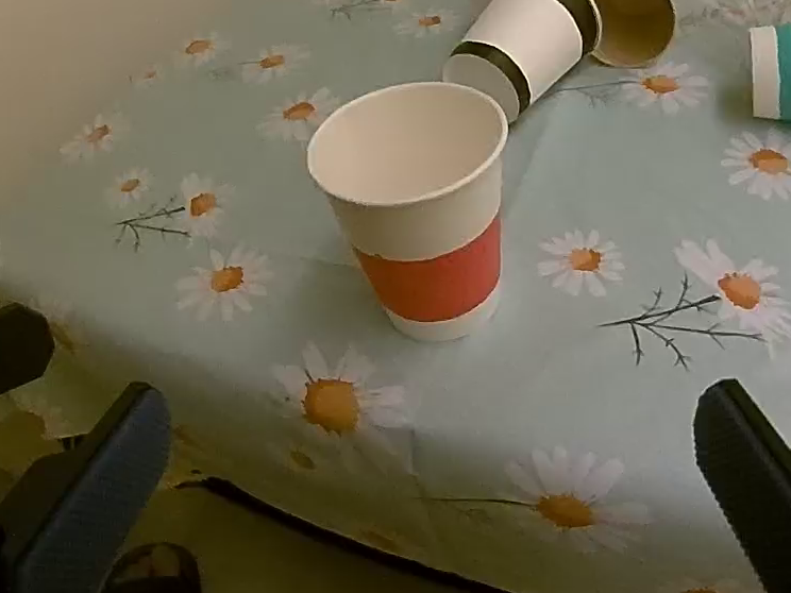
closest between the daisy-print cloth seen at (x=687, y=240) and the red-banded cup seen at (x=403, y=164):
red-banded cup
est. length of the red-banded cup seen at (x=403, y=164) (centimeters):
10.1
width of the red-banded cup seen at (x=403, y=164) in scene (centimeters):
6.0
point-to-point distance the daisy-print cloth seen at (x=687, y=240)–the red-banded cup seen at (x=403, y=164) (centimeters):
14.3
